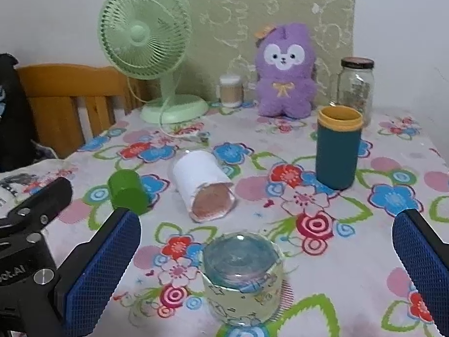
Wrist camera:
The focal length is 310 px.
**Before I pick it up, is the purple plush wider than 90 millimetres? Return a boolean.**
True

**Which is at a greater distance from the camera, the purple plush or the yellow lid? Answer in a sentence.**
Between the purple plush and the yellow lid, the greater distance from the camera belongs to the purple plush.

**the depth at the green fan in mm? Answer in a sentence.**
Seen from the camera, the green fan lies at a depth of 554 millimetres.

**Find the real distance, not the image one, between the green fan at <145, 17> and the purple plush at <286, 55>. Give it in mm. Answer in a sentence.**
Measured point to point, the green fan at <145, 17> and the purple plush at <286, 55> are 319 millimetres apart.

